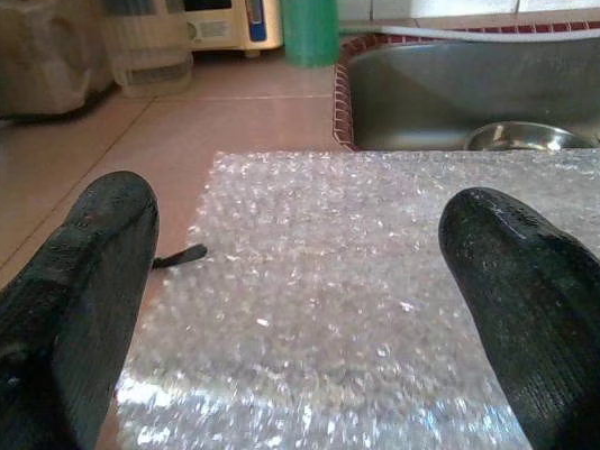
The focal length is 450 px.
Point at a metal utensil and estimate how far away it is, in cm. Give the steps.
Position in the image: (508, 135)
Endpoints: (470, 135), (578, 135)
Size in pixels = 578 - 470 = 108 px
Physical size ≈ 13.2 cm
Distance from the camera = focal length * physical size / size in pixels = 450 * 13.2 / 108 = 55.0 cm
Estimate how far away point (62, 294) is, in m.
0.062
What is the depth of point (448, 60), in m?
0.559
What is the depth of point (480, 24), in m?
0.576
